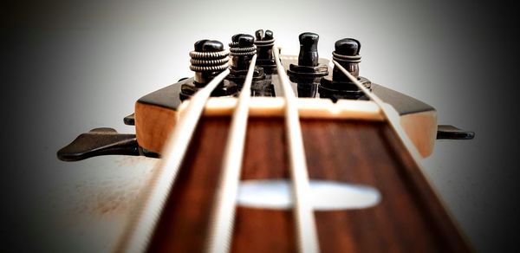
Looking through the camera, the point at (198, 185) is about 6.1cm away.
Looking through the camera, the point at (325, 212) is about 5.8cm away.
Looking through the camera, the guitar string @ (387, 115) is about 7.8cm away.
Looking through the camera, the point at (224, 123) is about 7.6cm away.
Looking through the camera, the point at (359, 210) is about 5.9cm away.
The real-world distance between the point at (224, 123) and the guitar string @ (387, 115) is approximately 3.3cm.
